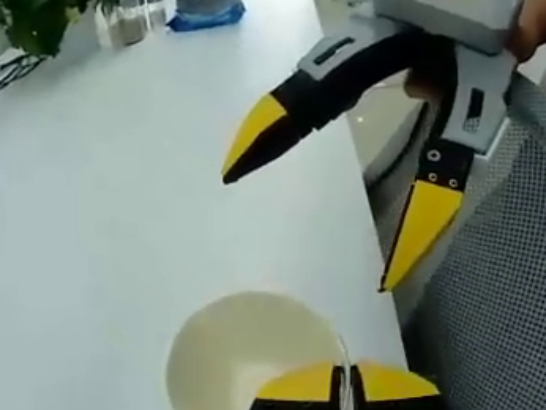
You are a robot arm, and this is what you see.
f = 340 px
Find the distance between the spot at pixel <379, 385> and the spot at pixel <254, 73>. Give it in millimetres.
Straight line: 498 millimetres.
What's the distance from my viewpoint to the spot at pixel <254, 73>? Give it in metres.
It's about 0.506 metres away.
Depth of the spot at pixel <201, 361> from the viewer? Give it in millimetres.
Roughly 126 millimetres.
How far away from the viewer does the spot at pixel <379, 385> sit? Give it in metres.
Maybe 0.089 metres.
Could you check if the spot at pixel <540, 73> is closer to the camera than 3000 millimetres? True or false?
True
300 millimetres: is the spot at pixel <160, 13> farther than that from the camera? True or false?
True
